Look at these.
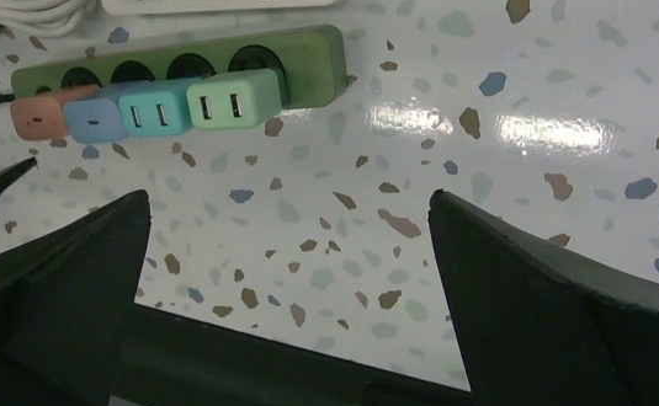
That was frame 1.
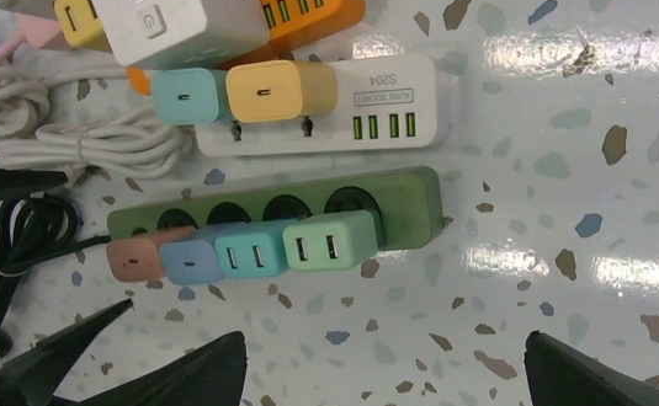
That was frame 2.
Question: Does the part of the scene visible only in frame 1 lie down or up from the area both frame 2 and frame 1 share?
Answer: down

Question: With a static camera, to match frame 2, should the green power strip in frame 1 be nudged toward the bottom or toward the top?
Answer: toward the bottom

